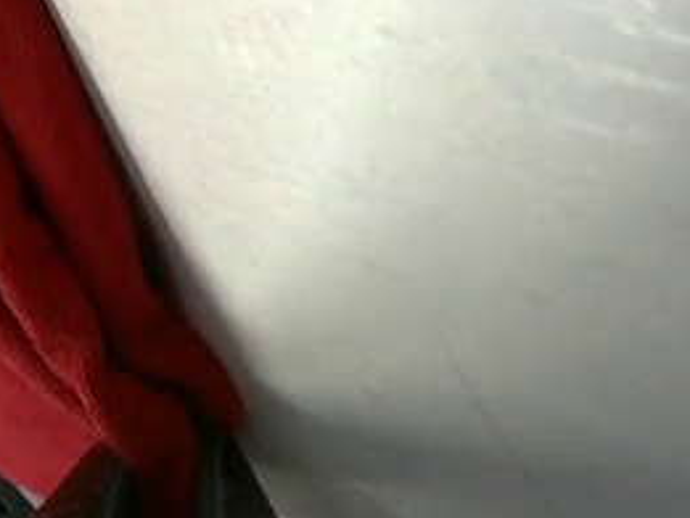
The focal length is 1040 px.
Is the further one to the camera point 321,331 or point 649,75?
point 321,331

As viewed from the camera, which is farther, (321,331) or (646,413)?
(321,331)

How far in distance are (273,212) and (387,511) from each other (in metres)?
0.042

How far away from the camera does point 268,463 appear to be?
0.141 metres

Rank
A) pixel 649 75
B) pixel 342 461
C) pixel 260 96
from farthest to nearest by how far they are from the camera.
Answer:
pixel 342 461 > pixel 260 96 > pixel 649 75

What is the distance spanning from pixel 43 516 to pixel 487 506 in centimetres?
4.6

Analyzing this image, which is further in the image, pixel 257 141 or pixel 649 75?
pixel 257 141

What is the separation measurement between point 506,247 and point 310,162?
0.064ft

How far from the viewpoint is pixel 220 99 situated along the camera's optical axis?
0.088 metres

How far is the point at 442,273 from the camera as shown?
7.7 centimetres

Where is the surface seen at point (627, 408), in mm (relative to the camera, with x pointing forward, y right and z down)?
(69, 18, 10)

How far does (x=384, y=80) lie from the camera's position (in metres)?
0.068

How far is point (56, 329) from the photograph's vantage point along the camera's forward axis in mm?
120

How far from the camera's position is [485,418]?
0.085 meters

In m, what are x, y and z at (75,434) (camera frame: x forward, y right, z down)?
(0.138, -0.037, 0.024)

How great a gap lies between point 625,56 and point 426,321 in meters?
0.035

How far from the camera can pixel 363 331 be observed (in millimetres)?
93

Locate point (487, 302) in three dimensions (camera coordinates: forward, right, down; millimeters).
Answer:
(75, 10, 3)

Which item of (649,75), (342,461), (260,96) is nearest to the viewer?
(649,75)

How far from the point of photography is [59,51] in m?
0.109

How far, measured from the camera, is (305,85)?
76mm

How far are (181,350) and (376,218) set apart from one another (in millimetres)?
56

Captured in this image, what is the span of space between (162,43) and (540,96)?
43mm
